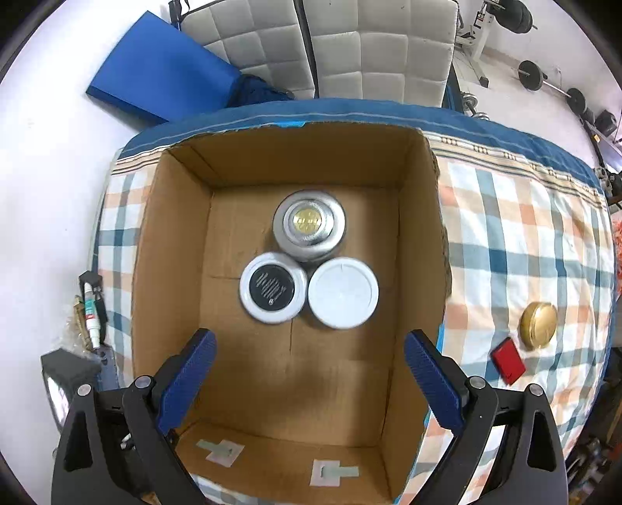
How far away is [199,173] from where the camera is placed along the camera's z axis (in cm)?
25.0

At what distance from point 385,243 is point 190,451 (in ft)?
1.07

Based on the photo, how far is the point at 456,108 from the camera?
0.87 meters

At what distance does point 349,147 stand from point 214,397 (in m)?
0.33

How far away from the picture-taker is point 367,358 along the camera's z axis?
0.24m

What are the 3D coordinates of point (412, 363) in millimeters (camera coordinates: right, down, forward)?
(49, 47, 99)

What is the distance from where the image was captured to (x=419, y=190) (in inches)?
7.08

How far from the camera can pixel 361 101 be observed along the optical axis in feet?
0.92

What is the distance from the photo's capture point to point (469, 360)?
22.3 centimetres

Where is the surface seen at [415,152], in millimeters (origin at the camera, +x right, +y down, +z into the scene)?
(91, -96, 176)

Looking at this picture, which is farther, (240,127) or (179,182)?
(240,127)

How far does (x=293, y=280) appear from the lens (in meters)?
0.24

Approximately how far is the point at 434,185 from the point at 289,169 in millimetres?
155

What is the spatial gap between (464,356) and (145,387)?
0.30 m

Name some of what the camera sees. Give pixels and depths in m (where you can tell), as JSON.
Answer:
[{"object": "gold round compact", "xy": [539, 321]}, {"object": "plaid-covered table", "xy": [525, 241]}, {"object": "red flat case", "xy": [507, 361]}, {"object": "black label", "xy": [272, 291], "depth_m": 0.241}, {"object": "open cardboard box", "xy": [171, 241], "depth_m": 0.222}]

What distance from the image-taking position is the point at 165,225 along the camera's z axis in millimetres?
212

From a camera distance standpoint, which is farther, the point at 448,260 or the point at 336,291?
the point at 336,291

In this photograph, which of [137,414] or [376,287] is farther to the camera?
[376,287]
